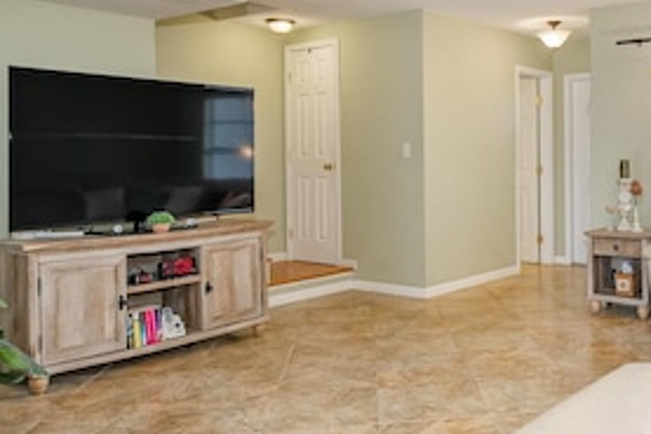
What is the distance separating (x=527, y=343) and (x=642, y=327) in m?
0.87

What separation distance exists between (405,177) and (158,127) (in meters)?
2.05

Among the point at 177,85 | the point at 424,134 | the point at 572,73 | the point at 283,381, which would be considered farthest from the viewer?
the point at 572,73

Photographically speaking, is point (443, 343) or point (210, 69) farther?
point (210, 69)

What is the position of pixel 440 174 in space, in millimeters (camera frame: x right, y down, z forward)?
(990, -362, 5766)

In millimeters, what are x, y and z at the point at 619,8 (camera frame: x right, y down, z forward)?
(2354, -1688, 5075)

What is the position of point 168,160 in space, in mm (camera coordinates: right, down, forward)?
(-938, -378, 4697)

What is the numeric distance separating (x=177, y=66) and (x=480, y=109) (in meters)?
2.64

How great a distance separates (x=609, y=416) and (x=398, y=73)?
4334 millimetres

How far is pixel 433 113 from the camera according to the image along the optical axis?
567 cm

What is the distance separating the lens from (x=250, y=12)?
5973 mm

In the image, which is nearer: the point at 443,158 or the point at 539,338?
the point at 539,338

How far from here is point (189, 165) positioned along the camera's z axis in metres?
4.79

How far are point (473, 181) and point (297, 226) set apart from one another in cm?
181

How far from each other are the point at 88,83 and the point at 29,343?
147 cm

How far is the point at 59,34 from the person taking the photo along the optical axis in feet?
15.3

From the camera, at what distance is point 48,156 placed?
14.0 ft

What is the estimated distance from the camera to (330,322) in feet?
16.9

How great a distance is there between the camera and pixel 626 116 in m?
5.12

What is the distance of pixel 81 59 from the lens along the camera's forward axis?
475 centimetres

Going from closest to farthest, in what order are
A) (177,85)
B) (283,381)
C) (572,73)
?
(283,381), (177,85), (572,73)

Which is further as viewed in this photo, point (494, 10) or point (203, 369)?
point (494, 10)

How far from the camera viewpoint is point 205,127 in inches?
191
